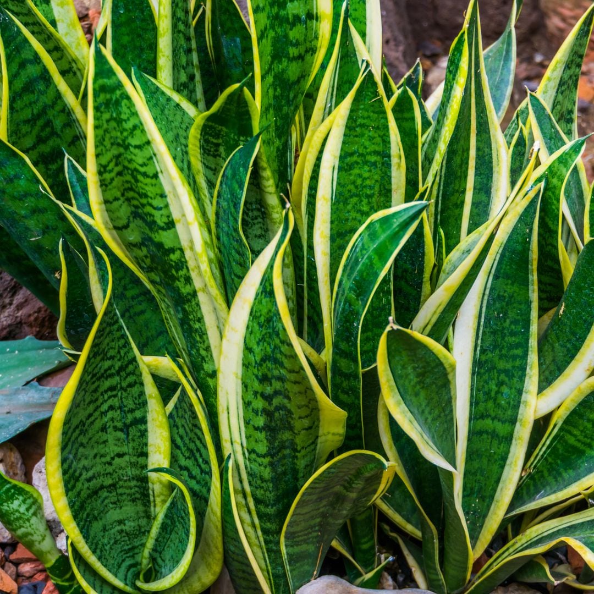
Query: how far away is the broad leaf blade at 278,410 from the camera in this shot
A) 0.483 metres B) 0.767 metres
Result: B
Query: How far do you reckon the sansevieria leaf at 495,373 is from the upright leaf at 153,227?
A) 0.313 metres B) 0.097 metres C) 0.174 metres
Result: A
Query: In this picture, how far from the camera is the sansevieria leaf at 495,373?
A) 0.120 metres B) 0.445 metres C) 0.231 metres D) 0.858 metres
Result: D
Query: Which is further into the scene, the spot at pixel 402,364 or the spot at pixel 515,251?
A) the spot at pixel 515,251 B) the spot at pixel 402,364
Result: A
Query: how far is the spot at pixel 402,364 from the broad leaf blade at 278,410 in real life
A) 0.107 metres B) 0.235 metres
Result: A
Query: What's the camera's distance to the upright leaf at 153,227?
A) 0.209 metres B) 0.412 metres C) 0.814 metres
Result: C
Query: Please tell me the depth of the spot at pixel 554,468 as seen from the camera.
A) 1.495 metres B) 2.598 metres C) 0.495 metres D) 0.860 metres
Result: D
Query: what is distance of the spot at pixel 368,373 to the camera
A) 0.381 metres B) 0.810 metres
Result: B
